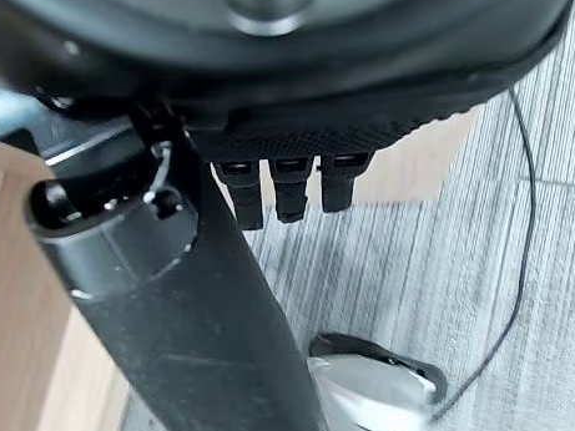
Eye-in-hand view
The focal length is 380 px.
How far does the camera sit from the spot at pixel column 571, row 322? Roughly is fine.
about 530 mm
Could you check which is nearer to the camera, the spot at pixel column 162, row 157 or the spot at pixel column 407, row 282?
the spot at pixel column 162, row 157
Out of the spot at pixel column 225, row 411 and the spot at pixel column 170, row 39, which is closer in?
the spot at pixel column 170, row 39
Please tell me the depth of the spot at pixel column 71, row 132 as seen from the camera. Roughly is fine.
about 62 mm
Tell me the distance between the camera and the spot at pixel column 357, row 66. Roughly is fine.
about 57 mm
